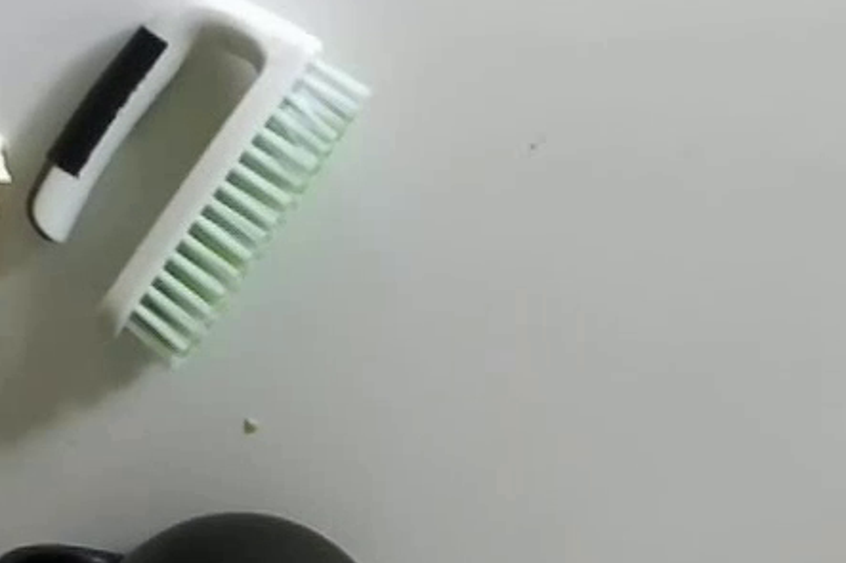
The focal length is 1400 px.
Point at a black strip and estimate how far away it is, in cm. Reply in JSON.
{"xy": [140, 52], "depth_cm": 40.0}
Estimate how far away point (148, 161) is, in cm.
42.8
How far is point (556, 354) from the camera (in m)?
0.460
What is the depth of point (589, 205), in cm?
44.2
